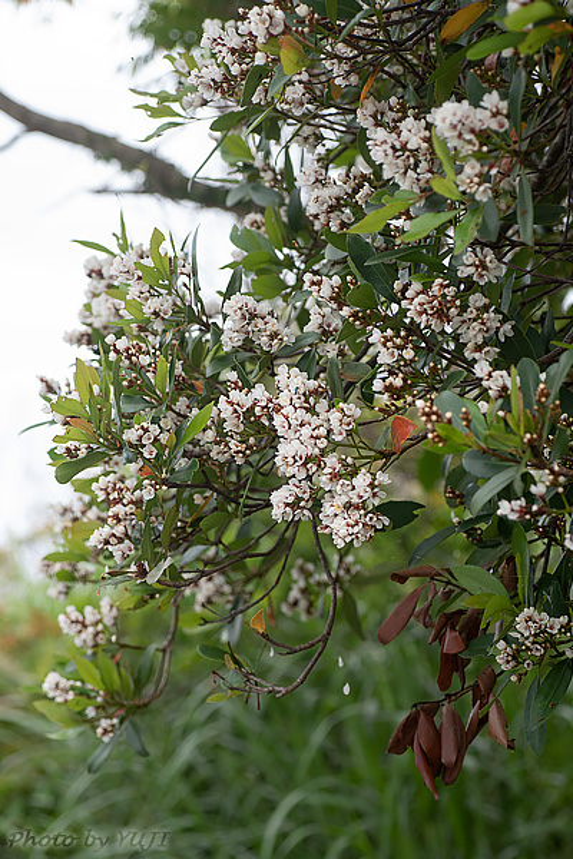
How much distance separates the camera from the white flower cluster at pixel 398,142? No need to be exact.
0.73 m or so.

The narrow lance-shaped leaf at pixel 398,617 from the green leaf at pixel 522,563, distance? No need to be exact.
My estimate is 0.10 m.

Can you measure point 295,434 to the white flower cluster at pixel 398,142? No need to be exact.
Just about 0.21 m.

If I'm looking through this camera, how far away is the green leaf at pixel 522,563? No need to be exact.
It's roughly 0.78 m from the lens.

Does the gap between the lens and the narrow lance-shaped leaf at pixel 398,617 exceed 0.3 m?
Yes.

